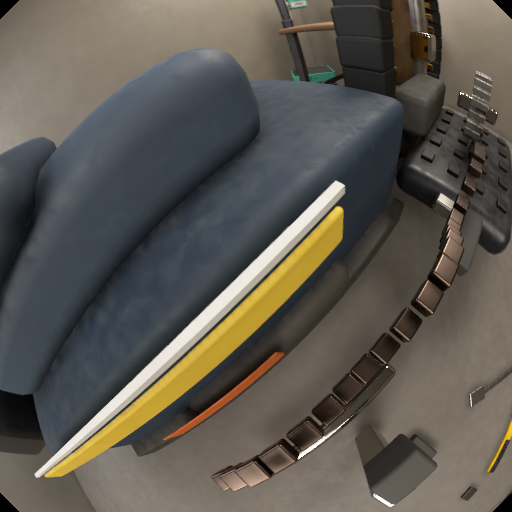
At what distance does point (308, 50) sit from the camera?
5.633ft

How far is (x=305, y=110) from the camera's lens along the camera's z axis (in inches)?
16.19

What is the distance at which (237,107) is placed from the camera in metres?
0.31

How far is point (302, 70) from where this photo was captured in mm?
1090

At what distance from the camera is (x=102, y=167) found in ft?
0.75

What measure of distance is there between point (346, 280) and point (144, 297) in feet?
1.74

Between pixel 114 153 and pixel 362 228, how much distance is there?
2.142ft

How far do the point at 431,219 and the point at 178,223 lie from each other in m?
1.10

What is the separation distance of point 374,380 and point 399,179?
0.63 meters

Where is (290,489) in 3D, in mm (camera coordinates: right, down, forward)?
(138, 935, 453)

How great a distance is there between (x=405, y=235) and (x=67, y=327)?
123.4cm

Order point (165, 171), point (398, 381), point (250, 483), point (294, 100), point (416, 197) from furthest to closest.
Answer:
point (398, 381)
point (416, 197)
point (294, 100)
point (165, 171)
point (250, 483)

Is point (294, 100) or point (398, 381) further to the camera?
point (398, 381)

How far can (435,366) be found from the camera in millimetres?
518

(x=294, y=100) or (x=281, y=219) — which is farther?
(x=294, y=100)

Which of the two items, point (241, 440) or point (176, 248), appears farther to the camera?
point (241, 440)

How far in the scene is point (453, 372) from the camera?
18.45 inches

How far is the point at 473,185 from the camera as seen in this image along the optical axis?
28.6 cm

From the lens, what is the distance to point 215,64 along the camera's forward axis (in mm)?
239

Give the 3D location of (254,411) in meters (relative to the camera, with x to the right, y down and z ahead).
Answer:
(-0.006, 0.620, 0.678)

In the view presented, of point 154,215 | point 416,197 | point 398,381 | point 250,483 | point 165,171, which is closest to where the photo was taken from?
point 250,483

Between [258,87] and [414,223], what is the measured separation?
2.983 ft

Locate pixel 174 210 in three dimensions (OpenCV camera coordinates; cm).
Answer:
(-15.5, -8.7, 37.3)
